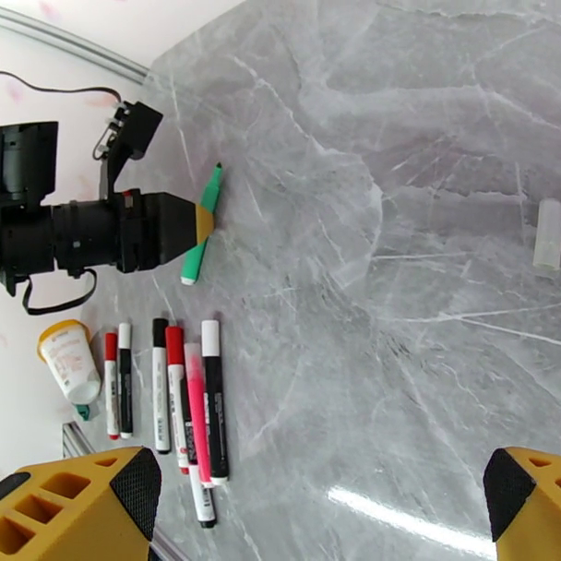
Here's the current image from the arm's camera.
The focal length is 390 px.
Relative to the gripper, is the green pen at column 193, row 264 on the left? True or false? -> true
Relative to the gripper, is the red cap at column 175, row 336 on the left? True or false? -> true
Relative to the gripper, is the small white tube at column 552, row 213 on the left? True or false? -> false
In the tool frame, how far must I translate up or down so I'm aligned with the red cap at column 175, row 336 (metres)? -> down: 0.126 m
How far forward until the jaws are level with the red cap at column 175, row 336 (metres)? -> 0.239 m
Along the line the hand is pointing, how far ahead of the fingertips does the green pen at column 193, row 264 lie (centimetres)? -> 27.1 cm
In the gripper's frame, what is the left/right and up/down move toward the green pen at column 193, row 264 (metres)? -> left: 0.123 m, then down: 0.064 m
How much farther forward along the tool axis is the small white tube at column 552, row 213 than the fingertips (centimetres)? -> 11.5 cm
